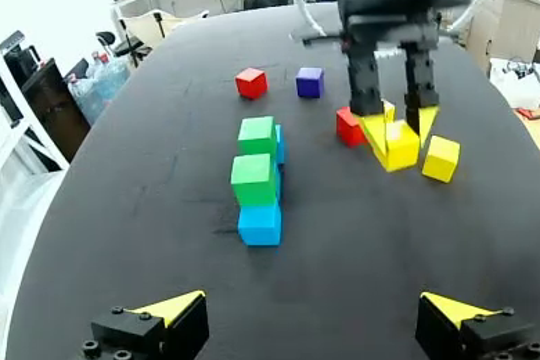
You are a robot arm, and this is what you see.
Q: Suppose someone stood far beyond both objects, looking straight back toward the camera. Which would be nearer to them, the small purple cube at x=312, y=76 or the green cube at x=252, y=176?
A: The small purple cube
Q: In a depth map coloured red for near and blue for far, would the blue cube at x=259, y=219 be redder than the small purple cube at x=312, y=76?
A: Yes
